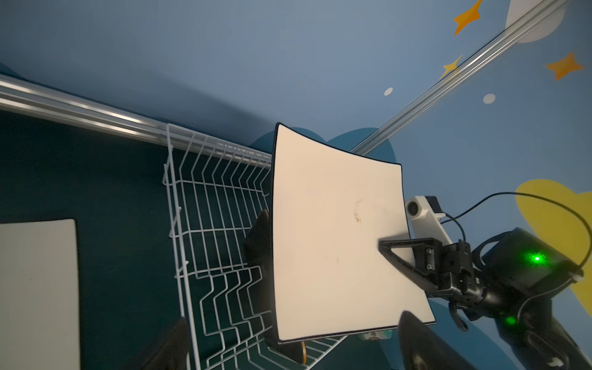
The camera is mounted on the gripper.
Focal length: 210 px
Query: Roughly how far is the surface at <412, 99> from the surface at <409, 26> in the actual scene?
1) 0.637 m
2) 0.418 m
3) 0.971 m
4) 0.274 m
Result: 4
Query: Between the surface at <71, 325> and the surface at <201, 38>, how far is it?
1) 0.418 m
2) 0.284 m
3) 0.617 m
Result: 1
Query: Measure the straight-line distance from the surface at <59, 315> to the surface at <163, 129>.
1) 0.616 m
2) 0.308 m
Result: 2
